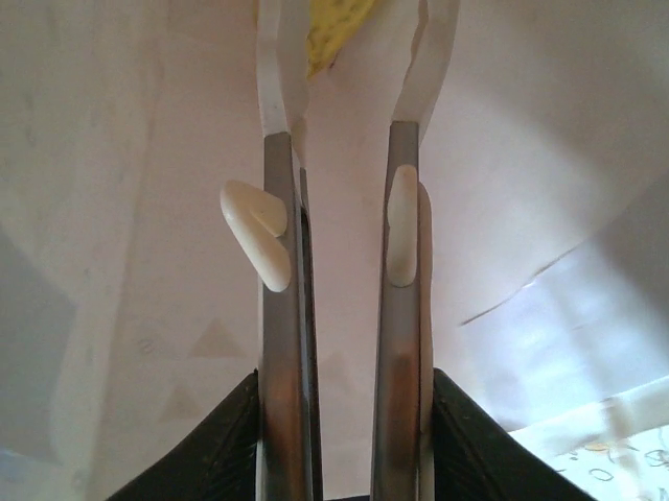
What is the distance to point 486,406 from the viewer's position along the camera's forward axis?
237 mm

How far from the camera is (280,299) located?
7.9cm

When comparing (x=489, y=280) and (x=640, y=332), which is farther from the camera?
(x=489, y=280)

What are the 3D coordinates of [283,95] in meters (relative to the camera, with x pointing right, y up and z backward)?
(-0.012, 0.037, -0.094)

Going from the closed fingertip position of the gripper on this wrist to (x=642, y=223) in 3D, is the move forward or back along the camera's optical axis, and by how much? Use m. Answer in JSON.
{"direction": "forward", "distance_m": 0.061}

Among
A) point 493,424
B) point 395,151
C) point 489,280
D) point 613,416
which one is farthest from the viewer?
point 489,280

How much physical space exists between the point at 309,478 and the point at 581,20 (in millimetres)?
191

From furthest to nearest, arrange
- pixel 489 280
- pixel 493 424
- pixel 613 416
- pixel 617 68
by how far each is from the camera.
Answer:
1. pixel 489 280
2. pixel 613 416
3. pixel 617 68
4. pixel 493 424

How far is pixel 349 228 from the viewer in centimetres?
31.1

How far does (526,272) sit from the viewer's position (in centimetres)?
20.1

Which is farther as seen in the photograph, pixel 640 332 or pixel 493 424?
pixel 640 332

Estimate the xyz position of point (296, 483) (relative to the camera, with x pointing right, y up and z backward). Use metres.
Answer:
(-0.007, -0.040, -0.071)

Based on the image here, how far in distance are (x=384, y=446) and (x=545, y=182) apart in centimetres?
15.7

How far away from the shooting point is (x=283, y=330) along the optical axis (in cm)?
7.8

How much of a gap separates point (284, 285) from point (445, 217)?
175 mm

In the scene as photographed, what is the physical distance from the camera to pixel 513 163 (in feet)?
0.642

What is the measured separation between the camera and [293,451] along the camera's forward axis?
0.239ft

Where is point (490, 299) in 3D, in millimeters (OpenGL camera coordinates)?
(84, -24, -221)

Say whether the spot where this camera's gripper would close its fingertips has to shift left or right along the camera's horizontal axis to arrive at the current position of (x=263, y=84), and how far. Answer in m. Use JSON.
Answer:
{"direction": "left", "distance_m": 0.019}

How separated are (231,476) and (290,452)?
1.2cm

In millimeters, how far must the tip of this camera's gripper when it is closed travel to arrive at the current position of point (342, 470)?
228

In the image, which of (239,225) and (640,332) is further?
(640,332)

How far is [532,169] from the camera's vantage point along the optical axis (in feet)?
0.620

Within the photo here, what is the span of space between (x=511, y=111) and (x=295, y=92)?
0.444 feet

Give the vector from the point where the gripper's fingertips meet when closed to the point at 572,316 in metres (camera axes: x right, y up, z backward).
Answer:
(0.107, 0.003, -0.090)

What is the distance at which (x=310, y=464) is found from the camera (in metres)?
0.074
